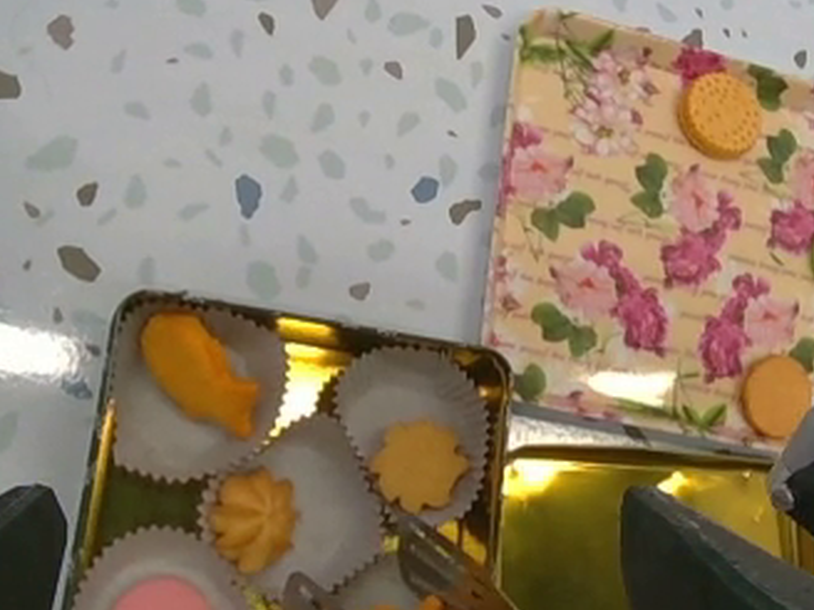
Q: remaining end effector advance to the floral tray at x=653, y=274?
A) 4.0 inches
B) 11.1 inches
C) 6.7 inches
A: B
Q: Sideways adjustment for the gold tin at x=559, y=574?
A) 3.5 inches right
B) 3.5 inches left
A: A
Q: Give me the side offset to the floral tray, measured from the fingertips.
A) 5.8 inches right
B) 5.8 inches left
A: A
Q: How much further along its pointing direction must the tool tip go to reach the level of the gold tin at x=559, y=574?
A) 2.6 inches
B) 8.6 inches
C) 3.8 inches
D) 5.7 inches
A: D
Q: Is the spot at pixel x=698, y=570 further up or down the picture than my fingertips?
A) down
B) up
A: A
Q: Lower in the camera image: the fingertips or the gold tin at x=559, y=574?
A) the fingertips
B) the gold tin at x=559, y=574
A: B
